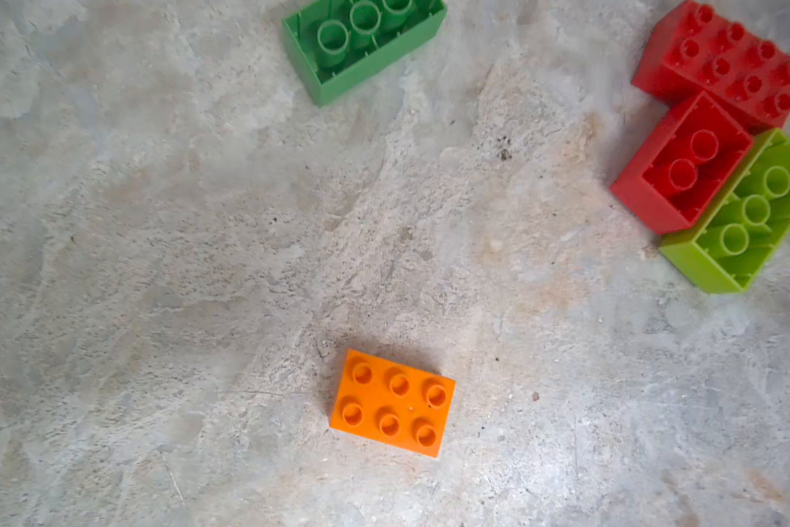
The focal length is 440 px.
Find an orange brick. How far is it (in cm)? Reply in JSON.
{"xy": [391, 402], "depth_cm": 18.4}
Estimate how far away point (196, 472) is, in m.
0.195
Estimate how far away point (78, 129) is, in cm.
19.7
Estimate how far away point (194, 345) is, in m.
0.197
